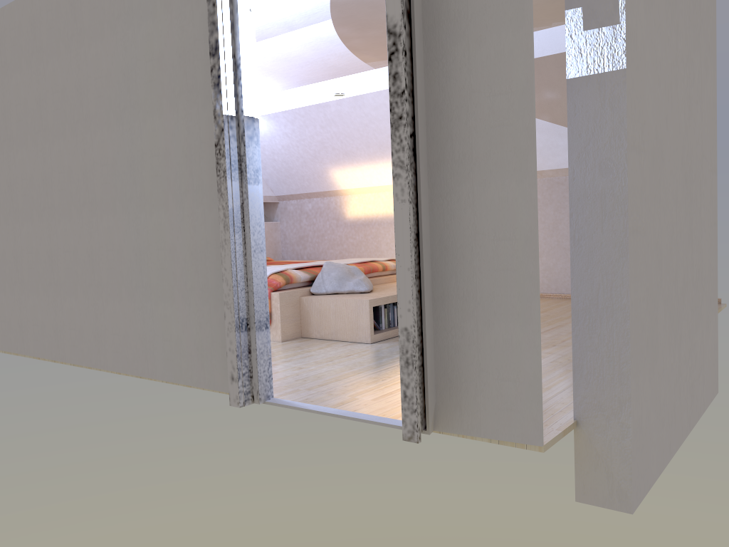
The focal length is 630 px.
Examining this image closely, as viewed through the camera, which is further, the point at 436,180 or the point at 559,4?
the point at 559,4

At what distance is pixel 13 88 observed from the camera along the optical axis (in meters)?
4.29

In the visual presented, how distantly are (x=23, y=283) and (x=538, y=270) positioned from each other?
147 inches

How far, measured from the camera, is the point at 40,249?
4.23 metres

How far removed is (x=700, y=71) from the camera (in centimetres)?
341

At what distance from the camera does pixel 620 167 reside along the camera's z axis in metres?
2.29

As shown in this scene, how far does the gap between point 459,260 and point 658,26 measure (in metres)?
1.35

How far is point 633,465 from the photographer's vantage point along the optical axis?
2370 mm

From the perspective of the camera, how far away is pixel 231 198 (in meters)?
2.82

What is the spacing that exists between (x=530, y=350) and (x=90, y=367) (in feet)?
9.58

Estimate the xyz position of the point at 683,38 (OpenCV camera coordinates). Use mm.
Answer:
(1540, -1131, 3044)

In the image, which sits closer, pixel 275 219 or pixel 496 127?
pixel 496 127

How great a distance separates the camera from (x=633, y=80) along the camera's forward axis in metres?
2.33

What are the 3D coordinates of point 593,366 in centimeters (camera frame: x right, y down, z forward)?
(87, 35, 241)

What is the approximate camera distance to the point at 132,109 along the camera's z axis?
137 inches

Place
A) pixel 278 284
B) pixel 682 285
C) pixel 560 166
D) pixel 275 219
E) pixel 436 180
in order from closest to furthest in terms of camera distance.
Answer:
pixel 436 180
pixel 682 285
pixel 278 284
pixel 560 166
pixel 275 219

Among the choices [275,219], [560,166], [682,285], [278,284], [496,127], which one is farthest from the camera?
[275,219]

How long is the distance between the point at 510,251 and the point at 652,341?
2.80ft

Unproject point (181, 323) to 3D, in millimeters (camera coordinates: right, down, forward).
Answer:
(-973, 264, 3362)

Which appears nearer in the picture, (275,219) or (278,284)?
(278,284)

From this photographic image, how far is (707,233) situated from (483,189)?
2.07m

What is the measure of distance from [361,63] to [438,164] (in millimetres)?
4058

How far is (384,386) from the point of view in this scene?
3.13m
